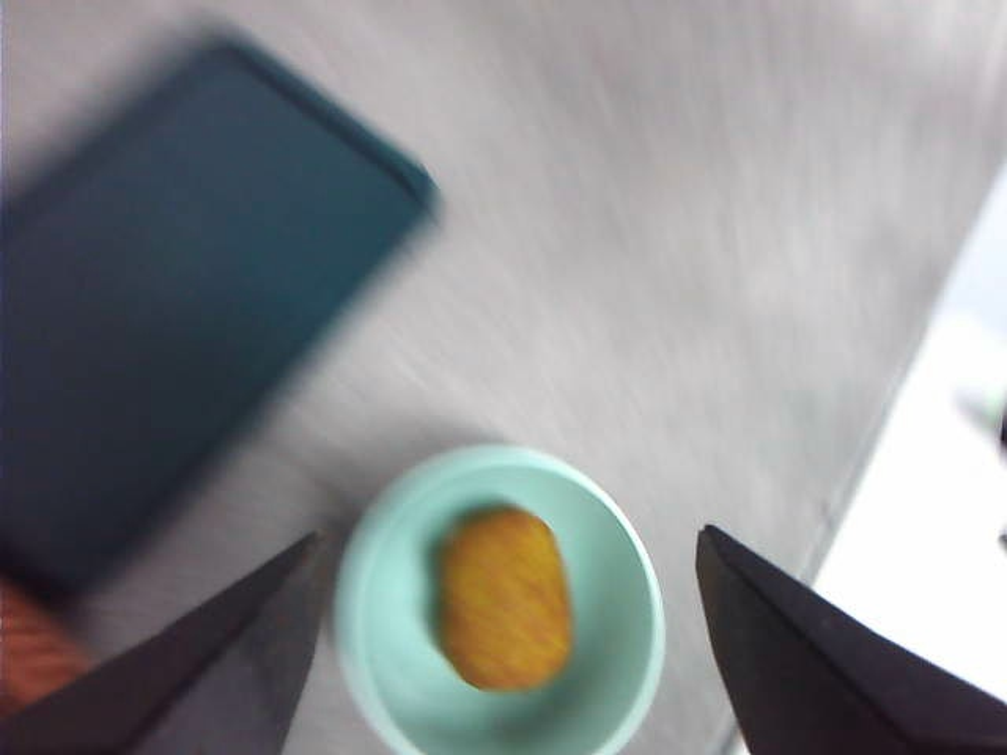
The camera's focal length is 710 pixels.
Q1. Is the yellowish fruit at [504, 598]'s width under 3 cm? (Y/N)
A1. N

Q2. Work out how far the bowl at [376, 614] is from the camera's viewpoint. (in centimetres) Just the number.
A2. 29.6

